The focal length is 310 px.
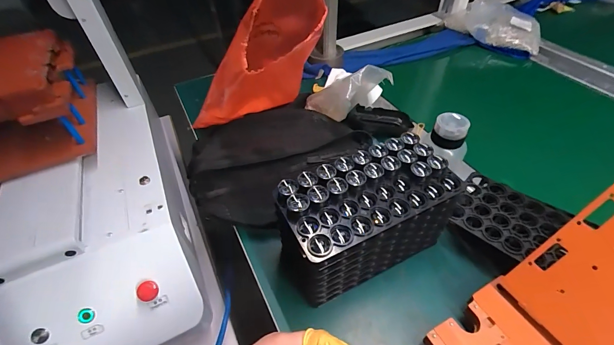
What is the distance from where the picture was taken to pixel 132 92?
68.9 centimetres

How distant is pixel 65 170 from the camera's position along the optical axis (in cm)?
53.6

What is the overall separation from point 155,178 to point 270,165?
0.215m

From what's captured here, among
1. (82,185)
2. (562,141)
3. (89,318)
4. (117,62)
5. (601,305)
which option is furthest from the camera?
(562,141)

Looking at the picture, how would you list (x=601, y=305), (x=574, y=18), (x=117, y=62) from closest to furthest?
1. (x=601, y=305)
2. (x=117, y=62)
3. (x=574, y=18)

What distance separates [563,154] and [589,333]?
715 mm

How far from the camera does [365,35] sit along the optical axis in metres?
0.860

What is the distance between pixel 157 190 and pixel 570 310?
0.578 metres

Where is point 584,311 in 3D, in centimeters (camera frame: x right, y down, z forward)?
(26.1, 13.1, 29.0)

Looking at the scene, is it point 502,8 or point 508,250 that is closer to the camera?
point 508,250

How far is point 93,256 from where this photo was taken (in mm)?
460

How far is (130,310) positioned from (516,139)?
1.014 m

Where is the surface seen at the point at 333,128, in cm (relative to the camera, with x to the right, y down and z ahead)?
(4.6, -7.6, 53.4)

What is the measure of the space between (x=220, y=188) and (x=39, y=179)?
0.322 meters

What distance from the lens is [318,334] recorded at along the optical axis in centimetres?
24.8

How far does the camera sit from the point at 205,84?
702 mm

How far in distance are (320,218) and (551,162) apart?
85.2 cm

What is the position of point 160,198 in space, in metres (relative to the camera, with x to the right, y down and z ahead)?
(-0.251, 0.044, 0.526)

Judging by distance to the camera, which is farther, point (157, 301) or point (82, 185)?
point (82, 185)

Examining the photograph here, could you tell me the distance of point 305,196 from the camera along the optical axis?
0.323 meters

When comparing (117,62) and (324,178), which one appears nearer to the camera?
(324,178)

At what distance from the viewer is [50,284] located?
1.453 feet

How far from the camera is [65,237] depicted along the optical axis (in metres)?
0.435
